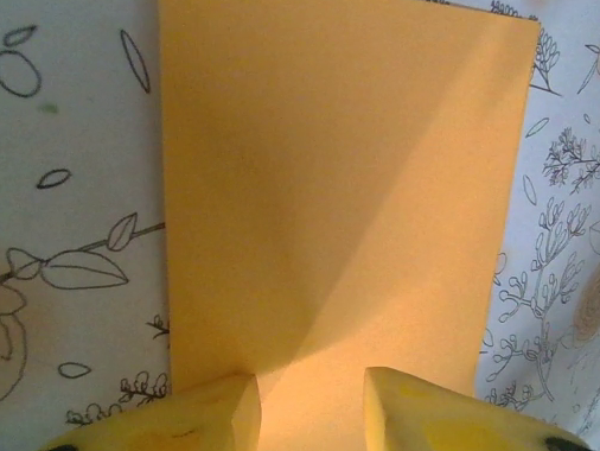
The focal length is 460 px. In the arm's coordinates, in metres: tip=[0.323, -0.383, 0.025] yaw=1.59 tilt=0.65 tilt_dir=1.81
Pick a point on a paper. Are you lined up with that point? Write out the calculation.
Paper: at (342, 121)
Going straight down, the gripper lands at: (292, 377)
Gap right in the picture ≈ 0.011 m
Gap up in the picture ≈ 0.053 m
Picture right, in the arm's axes = (cos(yaw), sin(yaw)) = (cos(1.59), sin(1.59)) = (-0.019, 1.000)
Picture up, in the arm's axes = (-sin(yaw), cos(yaw)) = (-1.000, -0.019)
Move = gap right × picture right + gap up × picture up = 0.011 × (-0.019, 1.000) + 0.053 × (-1.000, -0.019) = (-0.053, 0.010) m
New position = tip + move = (0.323, -0.383) + (-0.053, 0.010) = (0.270, -0.373) m
Length of the move = √((-0.053)² + 0.010²) = 0.054 m
Lined up (within 0.02 m)? 0.054 ≥ 0.02, so no
